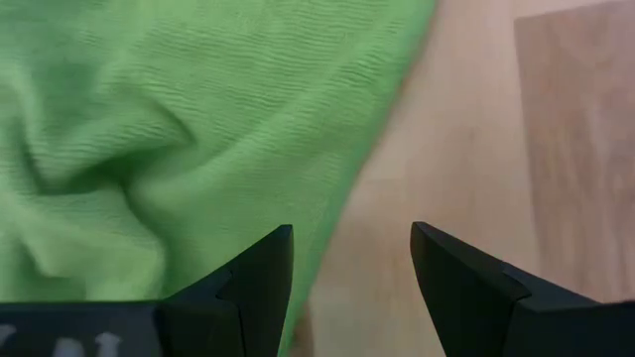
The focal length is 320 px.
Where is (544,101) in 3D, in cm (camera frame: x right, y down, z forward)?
(8.4, -3.0, 11.9)

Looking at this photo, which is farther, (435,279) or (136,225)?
(136,225)

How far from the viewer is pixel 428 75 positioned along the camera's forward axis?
12.7 centimetres

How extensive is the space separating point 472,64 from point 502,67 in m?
0.011

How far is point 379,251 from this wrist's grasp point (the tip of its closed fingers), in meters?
0.025

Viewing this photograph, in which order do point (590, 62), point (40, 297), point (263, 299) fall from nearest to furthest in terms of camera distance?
1. point (263, 299)
2. point (590, 62)
3. point (40, 297)

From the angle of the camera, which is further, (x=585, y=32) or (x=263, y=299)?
(x=585, y=32)

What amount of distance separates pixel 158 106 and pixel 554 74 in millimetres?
158

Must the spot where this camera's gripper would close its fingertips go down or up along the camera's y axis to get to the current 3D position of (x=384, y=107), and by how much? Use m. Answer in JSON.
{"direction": "up", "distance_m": 0.048}

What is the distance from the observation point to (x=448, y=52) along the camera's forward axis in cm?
12.6

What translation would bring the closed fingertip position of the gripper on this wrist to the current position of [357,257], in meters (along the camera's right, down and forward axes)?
(0.005, 0.012, 0.021)

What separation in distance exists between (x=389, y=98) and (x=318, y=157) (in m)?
0.036

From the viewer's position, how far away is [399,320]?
128 mm

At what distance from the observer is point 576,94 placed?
0.117 metres

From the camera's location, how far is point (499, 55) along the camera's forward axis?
0.122 metres

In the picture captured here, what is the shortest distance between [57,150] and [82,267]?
5.2 cm

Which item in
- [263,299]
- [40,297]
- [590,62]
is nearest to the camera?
[263,299]

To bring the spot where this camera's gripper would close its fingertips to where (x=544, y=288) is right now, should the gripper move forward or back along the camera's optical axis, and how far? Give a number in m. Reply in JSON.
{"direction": "back", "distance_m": 0.048}

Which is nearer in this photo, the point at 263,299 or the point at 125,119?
the point at 263,299

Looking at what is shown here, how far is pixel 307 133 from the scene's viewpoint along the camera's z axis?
0.128m

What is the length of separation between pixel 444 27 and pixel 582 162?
7.2 cm

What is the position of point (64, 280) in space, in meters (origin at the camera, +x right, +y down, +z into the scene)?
(-0.120, 0.046, 0.150)

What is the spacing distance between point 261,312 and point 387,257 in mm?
71

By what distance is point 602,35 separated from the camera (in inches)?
4.57

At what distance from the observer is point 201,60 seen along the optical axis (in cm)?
13.9

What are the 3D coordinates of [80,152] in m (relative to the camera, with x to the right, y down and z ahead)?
(-0.097, -0.012, 0.129)

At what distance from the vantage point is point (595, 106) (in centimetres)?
11.6
